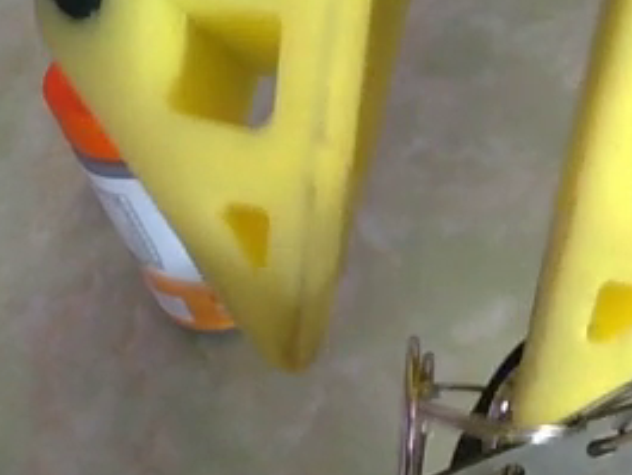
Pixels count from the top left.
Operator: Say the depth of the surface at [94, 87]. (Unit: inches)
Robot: 3.2 in
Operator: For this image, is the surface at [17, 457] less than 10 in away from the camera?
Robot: no
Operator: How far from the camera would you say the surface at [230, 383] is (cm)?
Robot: 33.3 cm
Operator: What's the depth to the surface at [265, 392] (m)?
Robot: 0.327 m
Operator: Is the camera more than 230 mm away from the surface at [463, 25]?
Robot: yes
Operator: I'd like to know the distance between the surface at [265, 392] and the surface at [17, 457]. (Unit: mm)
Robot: 89 mm
